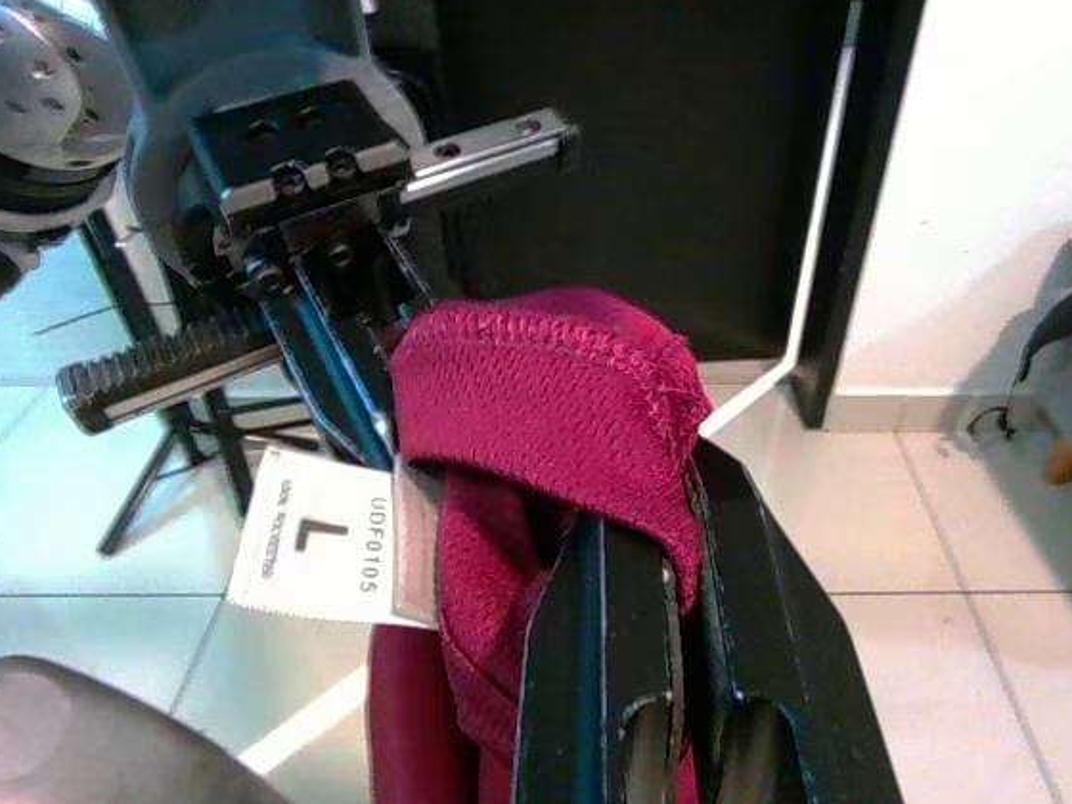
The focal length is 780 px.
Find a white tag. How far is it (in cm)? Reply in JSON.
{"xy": [339, 536], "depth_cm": 10.6}
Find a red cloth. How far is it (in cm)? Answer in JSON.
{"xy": [565, 397], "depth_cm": 8.6}
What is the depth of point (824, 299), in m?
1.197
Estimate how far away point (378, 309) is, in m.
0.161
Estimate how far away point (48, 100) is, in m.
0.223
